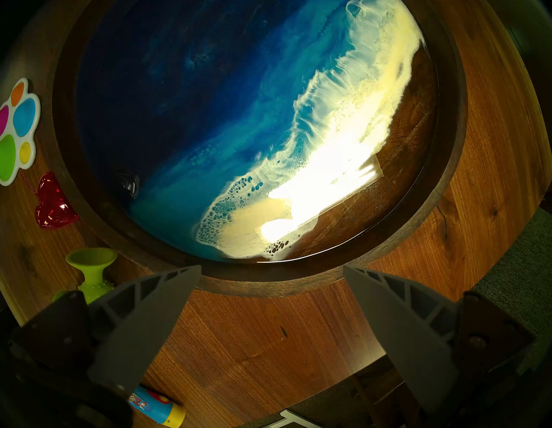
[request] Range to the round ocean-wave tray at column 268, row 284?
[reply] 185 millimeters
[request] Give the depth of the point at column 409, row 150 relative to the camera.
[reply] 215 millimeters
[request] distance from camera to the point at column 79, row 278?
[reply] 211 millimeters
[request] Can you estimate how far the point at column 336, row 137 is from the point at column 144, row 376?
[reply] 386 millimeters
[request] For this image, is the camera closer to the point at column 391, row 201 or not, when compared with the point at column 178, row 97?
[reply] Nope
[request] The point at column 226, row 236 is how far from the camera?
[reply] 210 millimeters
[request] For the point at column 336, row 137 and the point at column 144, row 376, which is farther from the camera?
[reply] The point at column 144, row 376
